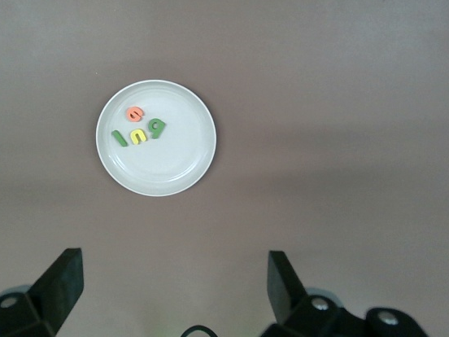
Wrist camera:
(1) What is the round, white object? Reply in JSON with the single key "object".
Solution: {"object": "plate"}
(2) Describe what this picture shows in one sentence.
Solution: A white plate holding four small coloured letter-like pieces sits on a plain greyish surface, with two black gripper fingers at the bottom of the view.
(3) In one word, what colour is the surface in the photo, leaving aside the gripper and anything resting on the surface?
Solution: Grey
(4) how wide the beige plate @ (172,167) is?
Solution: Around 0.201 meters
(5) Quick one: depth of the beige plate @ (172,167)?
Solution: Around 0.555 meters
